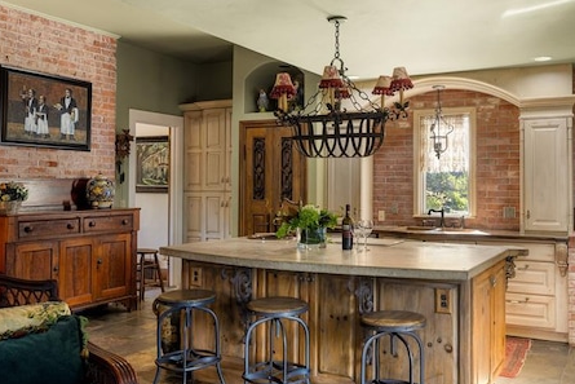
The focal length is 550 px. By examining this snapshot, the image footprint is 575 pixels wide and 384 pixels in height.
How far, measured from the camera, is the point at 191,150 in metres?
7.53

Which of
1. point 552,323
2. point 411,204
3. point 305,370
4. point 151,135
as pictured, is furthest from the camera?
point 151,135

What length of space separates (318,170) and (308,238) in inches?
89.3

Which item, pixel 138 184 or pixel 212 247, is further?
pixel 138 184

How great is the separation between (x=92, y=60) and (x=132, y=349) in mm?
3216

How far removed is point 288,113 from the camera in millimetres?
3866

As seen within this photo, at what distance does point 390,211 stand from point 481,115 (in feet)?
4.78

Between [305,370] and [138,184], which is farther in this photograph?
[138,184]

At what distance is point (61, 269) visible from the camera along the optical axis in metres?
5.34

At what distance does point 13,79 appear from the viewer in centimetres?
538

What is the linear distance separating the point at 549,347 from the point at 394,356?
7.63 ft

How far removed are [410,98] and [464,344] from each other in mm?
3696

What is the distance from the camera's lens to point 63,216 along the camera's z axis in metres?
5.35

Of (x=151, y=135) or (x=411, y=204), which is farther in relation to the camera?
(x=151, y=135)

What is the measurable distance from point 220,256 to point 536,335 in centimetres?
327

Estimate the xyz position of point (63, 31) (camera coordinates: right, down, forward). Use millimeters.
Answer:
(-2307, -1658, 5887)

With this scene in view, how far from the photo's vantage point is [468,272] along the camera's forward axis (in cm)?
286

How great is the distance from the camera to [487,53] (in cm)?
470

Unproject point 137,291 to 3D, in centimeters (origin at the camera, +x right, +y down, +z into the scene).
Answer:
(-168, 112, 633)

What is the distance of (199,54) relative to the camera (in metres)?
7.31

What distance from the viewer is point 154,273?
7945 millimetres

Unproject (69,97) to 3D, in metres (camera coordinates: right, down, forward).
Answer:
(-2.27, -0.98, 5.93)

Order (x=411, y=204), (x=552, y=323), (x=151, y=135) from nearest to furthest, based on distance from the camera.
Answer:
(x=552, y=323)
(x=411, y=204)
(x=151, y=135)
